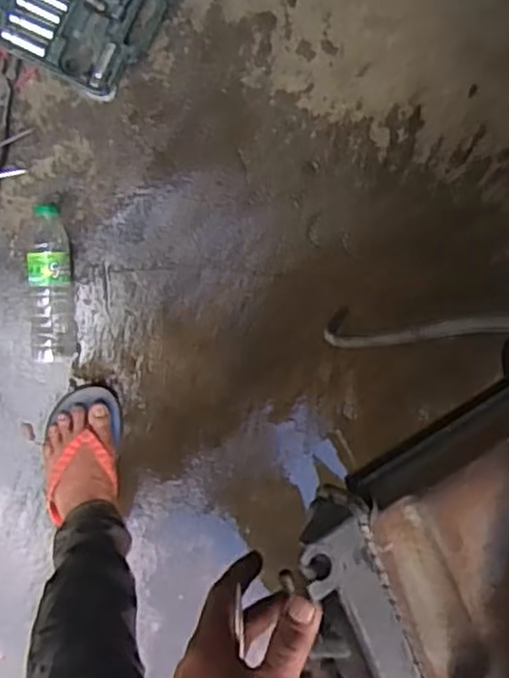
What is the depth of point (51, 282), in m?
1.030
